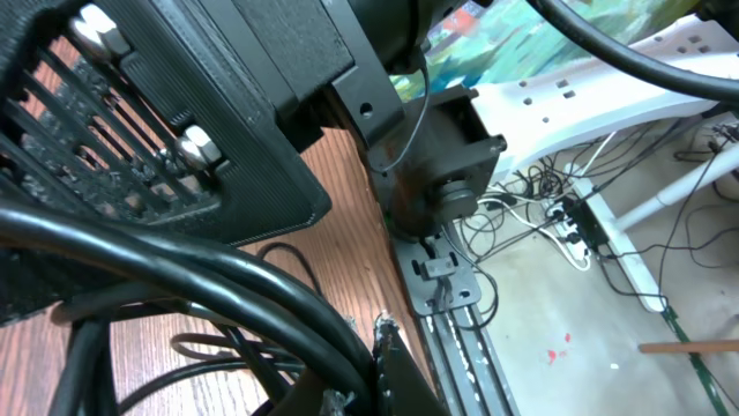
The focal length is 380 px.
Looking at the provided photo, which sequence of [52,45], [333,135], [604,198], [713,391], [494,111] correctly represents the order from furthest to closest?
[604,198], [713,391], [333,135], [494,111], [52,45]

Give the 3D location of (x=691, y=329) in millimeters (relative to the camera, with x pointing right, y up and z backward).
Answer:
(1199, -454, -1390)

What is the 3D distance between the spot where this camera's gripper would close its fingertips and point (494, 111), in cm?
21.8

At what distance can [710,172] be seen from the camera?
1108 millimetres

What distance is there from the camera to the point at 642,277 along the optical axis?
141.7 centimetres

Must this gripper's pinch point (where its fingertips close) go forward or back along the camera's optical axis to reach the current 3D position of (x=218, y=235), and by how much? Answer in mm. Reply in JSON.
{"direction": "back", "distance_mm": 24}

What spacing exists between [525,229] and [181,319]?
4.415 feet

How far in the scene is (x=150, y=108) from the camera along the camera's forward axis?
6.3 centimetres

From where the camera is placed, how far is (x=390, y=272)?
381 mm

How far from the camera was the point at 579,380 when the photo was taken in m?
1.21

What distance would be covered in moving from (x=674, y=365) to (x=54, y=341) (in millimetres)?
1705

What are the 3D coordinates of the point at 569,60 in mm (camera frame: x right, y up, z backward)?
(630, 468, -1178)

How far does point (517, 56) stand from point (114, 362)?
1.16m

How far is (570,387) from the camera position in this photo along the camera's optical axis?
3.907ft

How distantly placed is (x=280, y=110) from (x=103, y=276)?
45 millimetres

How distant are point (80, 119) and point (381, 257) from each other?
0.34 metres

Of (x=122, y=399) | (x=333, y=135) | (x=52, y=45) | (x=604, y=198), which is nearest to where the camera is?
(x=52, y=45)

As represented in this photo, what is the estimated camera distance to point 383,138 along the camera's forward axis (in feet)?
0.29

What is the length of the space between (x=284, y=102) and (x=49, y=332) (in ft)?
1.20

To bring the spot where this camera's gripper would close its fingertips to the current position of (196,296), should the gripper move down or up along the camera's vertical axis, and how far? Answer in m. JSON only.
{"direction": "up", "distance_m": 0.020}

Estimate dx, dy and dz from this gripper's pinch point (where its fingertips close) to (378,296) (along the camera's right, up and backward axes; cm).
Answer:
(0.8, -5.2, -27.2)

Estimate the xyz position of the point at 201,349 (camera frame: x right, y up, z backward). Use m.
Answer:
(-0.145, -0.121, -0.320)

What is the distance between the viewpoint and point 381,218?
0.39 metres

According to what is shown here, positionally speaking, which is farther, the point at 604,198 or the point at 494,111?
the point at 604,198

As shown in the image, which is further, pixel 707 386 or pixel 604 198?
pixel 604 198

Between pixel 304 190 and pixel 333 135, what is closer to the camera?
pixel 304 190

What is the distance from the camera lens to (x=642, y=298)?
138.5cm
